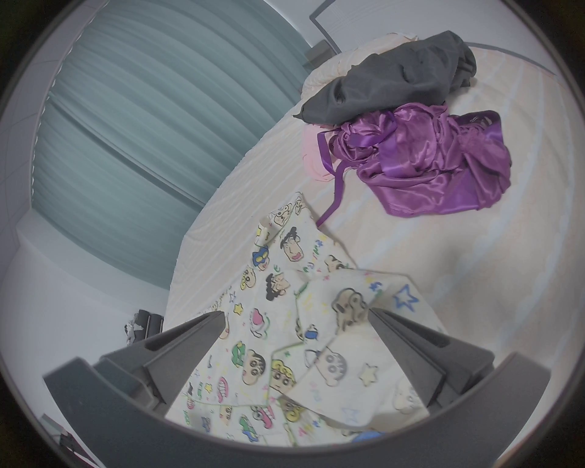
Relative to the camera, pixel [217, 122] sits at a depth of 102.1 cm.
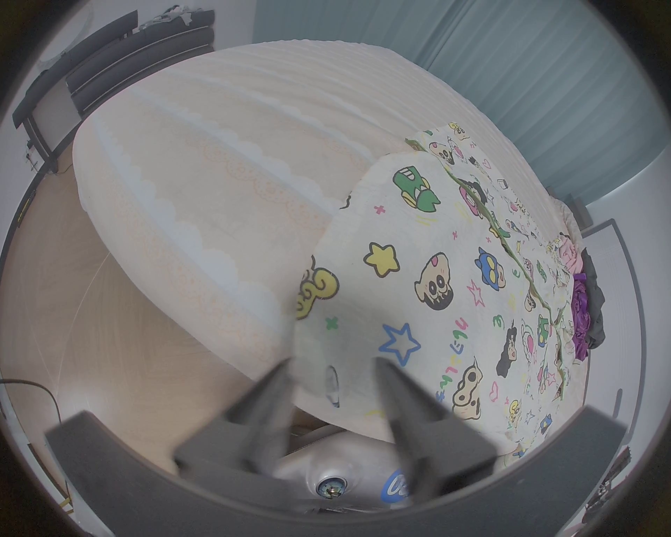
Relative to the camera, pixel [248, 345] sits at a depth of 8.5 cm.
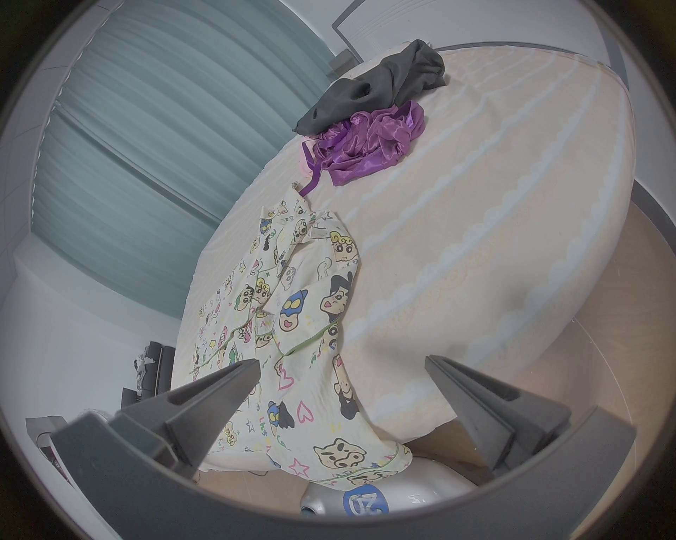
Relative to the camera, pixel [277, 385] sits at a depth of 18.9 cm.
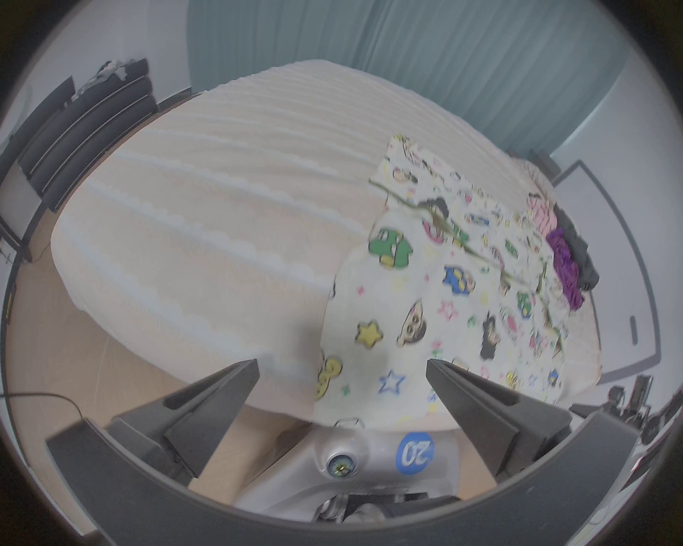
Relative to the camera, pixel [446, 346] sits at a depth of 16.4 cm.
